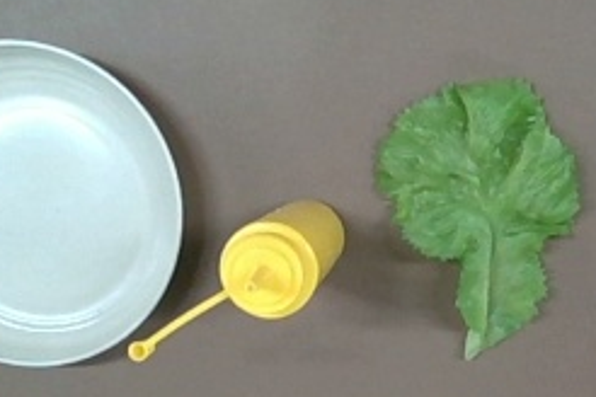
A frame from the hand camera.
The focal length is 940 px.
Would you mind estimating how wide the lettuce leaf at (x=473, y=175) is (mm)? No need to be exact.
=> 110mm
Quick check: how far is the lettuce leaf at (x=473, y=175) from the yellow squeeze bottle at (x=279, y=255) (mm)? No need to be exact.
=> 169mm
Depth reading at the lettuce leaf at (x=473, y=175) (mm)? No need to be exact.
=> 564mm
